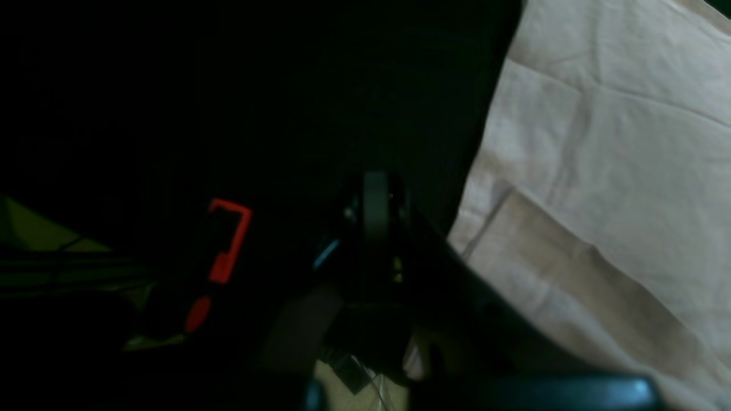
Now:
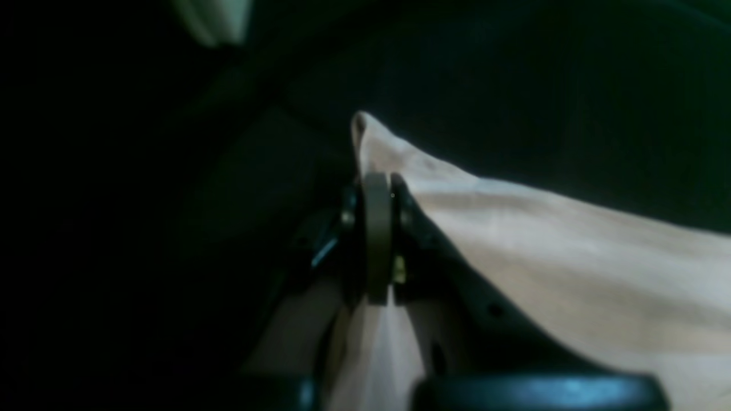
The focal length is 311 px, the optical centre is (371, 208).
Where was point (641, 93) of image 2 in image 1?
out of view
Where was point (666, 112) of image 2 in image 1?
out of view
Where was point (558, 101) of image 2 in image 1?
out of view
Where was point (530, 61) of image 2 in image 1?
out of view
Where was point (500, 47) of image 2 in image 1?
out of view
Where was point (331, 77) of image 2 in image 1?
out of view
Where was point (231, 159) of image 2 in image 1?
out of view
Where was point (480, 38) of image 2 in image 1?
out of view
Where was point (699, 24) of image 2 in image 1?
out of view
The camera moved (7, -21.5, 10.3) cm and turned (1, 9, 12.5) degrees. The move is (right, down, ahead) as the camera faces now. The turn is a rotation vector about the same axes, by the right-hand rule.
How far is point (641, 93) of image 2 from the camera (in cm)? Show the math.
Same point in image 1: out of view, so can't triangulate
Depth by eye ≈ 17.1 cm
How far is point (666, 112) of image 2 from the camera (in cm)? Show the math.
Same point in image 1: out of view, so can't triangulate
Depth by eye ≈ 16.9 cm
